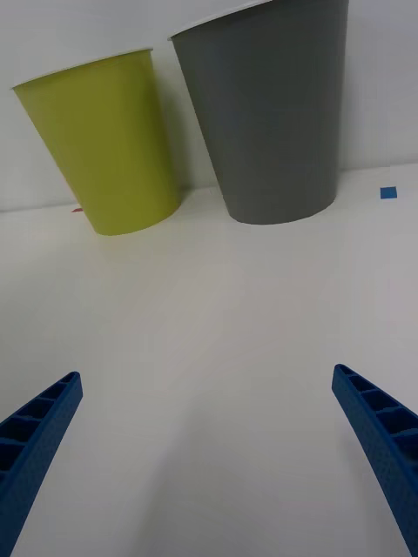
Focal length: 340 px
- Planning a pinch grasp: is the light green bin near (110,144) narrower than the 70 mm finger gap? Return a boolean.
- False
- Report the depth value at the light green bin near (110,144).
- 46.5 cm.
